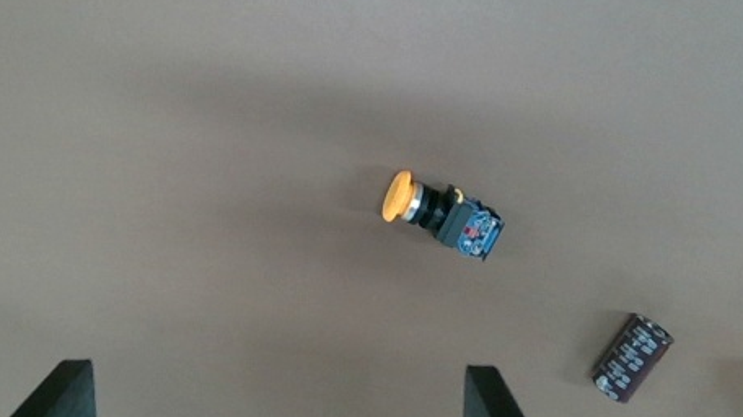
Operator: hey, in this photo is the black cylinder near (633, 357) on the left or right side of the orange-capped button near (435, 214)?
(A) left
(B) right
Robot: B
Operator: I need the image direction: is the black cylinder near (633, 357) up or down from the orange-capped button near (435, 214) in this shot?
(A) down
(B) up
Robot: A
